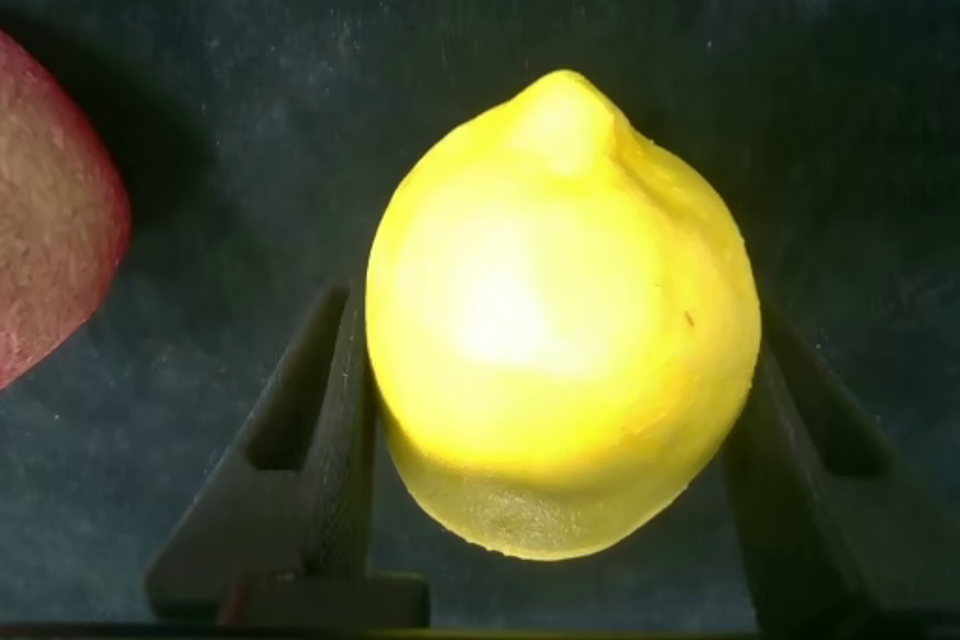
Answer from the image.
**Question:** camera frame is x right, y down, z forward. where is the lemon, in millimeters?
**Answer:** (9, 1, 77)

